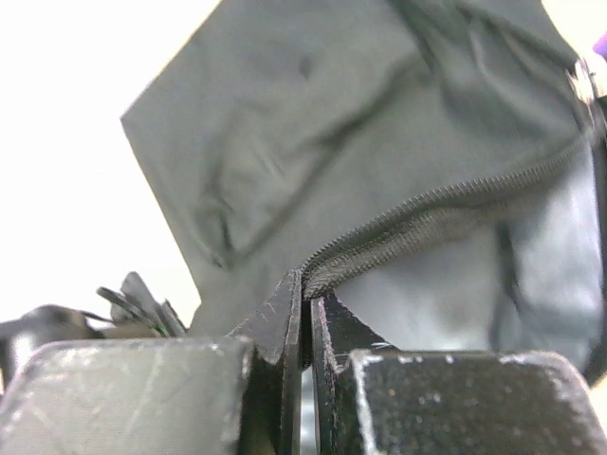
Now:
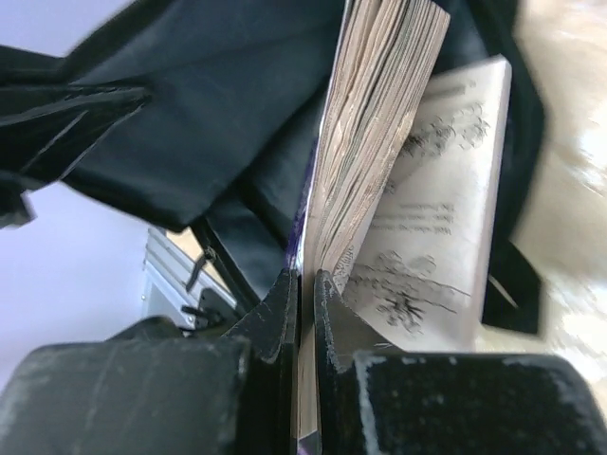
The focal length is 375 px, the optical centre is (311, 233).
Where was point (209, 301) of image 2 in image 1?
[131, 286]
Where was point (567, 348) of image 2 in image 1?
out of view
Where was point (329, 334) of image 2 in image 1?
on the gripper
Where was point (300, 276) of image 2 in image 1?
on the gripper
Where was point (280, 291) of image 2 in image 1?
on the gripper
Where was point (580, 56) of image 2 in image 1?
out of view
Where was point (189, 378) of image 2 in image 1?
on the gripper
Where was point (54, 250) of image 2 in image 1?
out of view
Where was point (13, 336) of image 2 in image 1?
out of view
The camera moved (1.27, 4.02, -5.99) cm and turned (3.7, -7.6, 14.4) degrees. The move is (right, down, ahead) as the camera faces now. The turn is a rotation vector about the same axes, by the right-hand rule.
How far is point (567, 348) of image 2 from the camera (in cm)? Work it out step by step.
In image 1: out of view, so can't triangulate
Depth ~ 23.7 cm
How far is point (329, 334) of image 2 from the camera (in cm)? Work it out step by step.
In image 1: it moves with the camera, so can't triangulate
Depth ~ 8.4 cm
